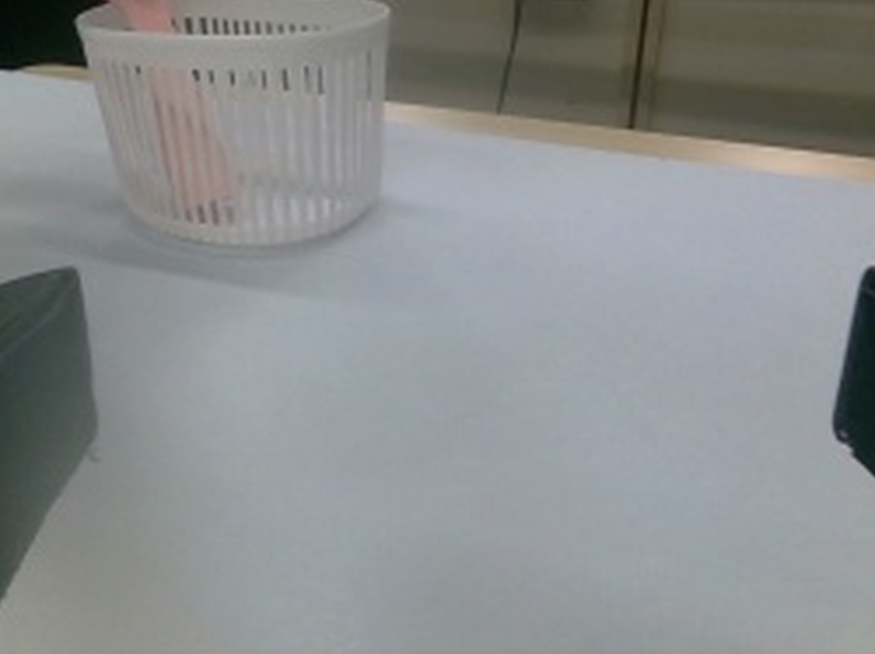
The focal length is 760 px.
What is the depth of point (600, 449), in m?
0.22
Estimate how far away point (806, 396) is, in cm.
23.8
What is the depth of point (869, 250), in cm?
32.1
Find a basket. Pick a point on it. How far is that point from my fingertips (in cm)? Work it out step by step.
Where the fingertips would meet: pixel (454, 284), depth ≈ 11.2 cm
Basket: pixel (243, 96), depth ≈ 30.0 cm
Ahead = object depth - fingertip depth = 30.0 - 11.2 = 18.8 cm
Right of the fingertips ≈ -6.8 cm
Down from the fingertips ≈ -6.3 cm
Distance = √(ahead² + right² + down²) = √(18.8² + (-6.8)² + (-6.3)²) = 21.0 cm
